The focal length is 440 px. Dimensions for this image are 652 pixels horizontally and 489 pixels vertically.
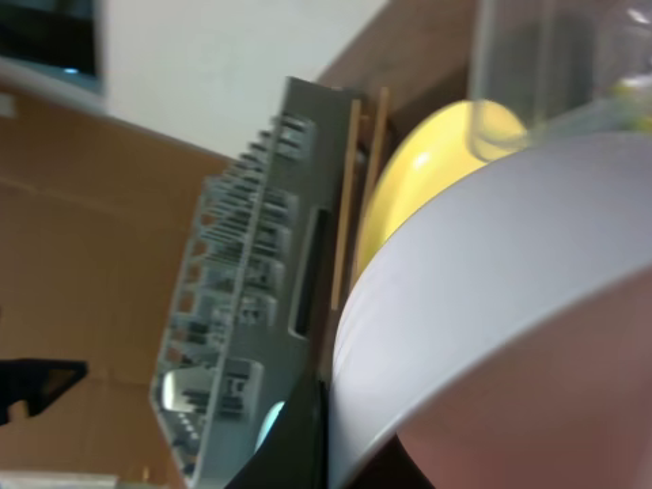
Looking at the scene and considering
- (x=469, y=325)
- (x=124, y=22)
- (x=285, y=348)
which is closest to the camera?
(x=469, y=325)

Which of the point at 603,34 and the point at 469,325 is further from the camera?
the point at 603,34

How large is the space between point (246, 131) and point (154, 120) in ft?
0.774

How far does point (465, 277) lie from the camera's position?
0.230ft

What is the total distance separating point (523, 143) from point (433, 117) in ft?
0.694

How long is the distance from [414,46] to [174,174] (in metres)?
0.796

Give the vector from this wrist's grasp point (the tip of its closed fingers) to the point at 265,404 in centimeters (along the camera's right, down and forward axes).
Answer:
(-6.3, 13.2, 36.4)

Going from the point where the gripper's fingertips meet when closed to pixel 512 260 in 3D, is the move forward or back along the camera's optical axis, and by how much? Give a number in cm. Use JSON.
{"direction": "back", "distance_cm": 2.9}

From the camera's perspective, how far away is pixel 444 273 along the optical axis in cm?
7.4

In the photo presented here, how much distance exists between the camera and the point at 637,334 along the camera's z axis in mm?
120

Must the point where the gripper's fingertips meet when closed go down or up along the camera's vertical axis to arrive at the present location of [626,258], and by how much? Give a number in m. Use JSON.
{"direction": "up", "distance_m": 0.033}

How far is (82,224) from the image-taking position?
100.2 centimetres

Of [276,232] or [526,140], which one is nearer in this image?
[526,140]

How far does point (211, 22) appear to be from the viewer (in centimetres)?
68.3

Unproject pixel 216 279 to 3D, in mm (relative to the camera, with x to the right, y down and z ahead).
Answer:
(-224, 71, 903)

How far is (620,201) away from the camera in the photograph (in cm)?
6.3

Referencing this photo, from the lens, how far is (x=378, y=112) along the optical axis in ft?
1.605

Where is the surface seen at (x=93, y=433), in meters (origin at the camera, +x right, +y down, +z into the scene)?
(-0.511, 0.415, 0.961)

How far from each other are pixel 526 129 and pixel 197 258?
2.624 feet

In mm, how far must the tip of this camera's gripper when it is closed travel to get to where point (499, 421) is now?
64

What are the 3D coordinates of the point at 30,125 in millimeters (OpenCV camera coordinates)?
(-663, -267, 980)

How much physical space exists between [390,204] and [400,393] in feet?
1.126

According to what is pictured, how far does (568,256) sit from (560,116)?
166 millimetres

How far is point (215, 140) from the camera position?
3.594ft

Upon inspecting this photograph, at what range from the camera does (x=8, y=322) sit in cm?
92.0

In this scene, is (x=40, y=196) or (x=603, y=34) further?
(x=40, y=196)

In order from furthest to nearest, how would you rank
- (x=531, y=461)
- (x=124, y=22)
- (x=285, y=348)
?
1. (x=124, y=22)
2. (x=285, y=348)
3. (x=531, y=461)
